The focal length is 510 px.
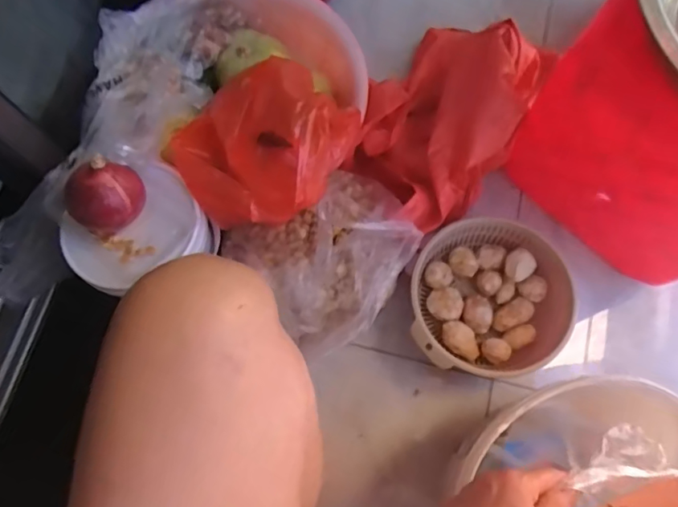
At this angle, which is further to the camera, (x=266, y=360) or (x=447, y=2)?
(x=447, y=2)

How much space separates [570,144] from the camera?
0.613 metres

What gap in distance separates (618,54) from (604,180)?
0.150 meters

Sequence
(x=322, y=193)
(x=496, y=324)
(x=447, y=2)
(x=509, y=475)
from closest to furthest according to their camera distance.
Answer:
(x=509, y=475)
(x=322, y=193)
(x=496, y=324)
(x=447, y=2)

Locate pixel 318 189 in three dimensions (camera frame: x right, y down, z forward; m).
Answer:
(-0.022, -0.070, 0.556)

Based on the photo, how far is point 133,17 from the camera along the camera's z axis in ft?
2.353

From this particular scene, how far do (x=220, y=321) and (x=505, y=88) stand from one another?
1.640ft

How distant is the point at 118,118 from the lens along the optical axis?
0.624 m

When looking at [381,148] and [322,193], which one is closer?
[322,193]

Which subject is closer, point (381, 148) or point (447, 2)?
point (381, 148)

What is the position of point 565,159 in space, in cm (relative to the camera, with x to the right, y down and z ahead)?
(28.2, -11.8, 63.6)

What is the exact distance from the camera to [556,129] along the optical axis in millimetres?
612

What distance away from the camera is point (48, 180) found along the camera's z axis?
64.0cm

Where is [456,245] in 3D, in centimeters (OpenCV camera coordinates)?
(16.9, -1.2, 73.3)

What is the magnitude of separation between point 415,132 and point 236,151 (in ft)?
1.019

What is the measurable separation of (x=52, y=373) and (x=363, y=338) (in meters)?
0.441

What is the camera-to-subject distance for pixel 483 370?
2.193 feet

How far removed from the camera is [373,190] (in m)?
0.703

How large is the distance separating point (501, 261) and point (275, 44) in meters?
0.469

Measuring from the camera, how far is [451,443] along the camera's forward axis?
707 mm

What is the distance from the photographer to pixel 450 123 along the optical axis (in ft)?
2.202

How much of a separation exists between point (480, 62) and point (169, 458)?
57.4 centimetres

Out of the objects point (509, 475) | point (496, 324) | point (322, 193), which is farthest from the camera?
point (496, 324)
